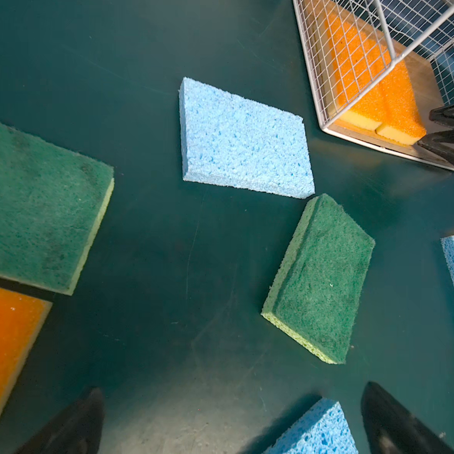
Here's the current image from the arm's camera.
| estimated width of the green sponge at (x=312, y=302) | 7.0 cm |
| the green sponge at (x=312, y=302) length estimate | 10.9 cm |
